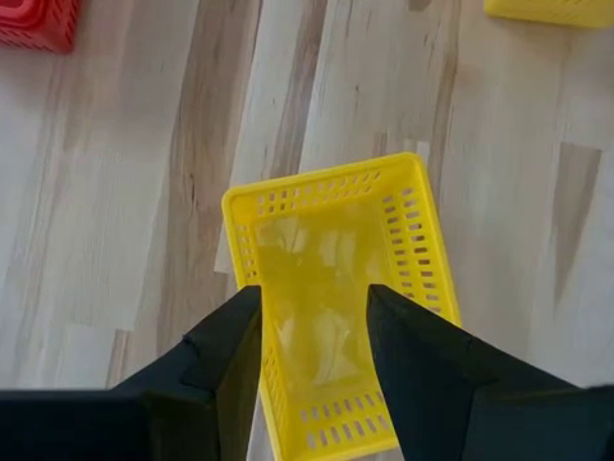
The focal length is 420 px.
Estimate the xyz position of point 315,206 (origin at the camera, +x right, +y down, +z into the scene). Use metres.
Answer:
(0.005, -0.015, 0.272)

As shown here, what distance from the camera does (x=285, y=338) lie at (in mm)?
277

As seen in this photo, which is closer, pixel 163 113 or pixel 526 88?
pixel 163 113

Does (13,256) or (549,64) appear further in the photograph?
(549,64)

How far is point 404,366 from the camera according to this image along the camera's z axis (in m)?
0.083

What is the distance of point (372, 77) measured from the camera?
0.297 meters

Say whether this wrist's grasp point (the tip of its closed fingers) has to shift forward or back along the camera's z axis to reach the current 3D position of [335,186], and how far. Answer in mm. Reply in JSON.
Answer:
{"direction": "forward", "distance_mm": 134}

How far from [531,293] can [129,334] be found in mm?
279

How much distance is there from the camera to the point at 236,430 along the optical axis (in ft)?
0.236

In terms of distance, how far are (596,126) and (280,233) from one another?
0.807 ft

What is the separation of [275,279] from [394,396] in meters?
0.194

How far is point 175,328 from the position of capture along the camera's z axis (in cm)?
27.0

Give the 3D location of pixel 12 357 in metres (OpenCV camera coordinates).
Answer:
(-0.193, 0.083, 0.256)

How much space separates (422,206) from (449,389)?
0.182 metres

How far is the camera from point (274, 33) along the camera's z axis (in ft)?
0.954

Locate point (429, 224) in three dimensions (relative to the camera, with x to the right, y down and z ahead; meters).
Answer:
(0.068, -0.003, 0.236)

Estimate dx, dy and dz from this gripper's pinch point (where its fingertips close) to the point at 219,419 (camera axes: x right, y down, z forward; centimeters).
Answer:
(-1.6, 0.7, -5.1)

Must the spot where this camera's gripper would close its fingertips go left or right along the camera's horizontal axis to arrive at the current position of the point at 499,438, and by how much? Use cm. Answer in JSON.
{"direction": "right", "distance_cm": 2.2}

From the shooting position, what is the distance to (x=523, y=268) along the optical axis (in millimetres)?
302

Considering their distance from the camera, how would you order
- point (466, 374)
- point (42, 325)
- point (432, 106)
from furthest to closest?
point (432, 106) → point (42, 325) → point (466, 374)

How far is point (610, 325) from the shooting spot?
307mm

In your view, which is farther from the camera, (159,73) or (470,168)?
(470,168)

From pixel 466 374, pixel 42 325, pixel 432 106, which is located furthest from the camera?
pixel 432 106

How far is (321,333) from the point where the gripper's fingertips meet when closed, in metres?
0.178

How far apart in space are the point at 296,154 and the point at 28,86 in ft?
0.614

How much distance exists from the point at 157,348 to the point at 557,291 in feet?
0.922

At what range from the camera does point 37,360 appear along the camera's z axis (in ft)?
0.846
